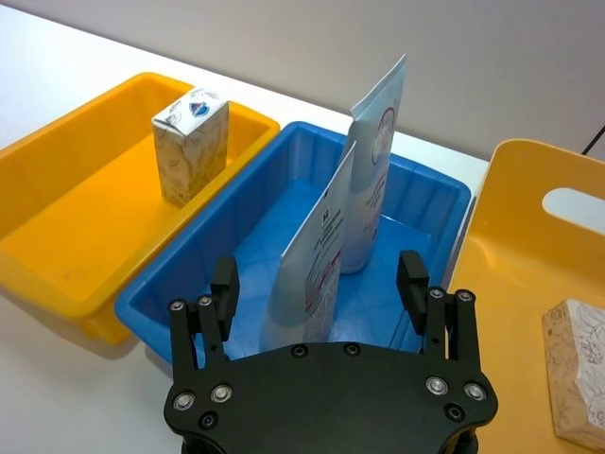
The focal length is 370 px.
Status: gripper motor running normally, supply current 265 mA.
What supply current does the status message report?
The reported supply current is 265 mA.

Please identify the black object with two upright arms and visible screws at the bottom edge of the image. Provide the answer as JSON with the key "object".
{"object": "robotic gripper"}

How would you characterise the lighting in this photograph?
The scene is brightly and fairly evenly lit.

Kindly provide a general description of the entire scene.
A black two-fingered gripper is positioned over a blue bin that holds two upright, pale pouches with printed text. Yellow-orange containers stand on either side of it, each with a patterned, light-coloured box inside. The containers rest on a white surface in front of a plain, pale wall.

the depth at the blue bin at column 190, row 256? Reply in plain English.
Roughly 10.8 in from the viewpoint.

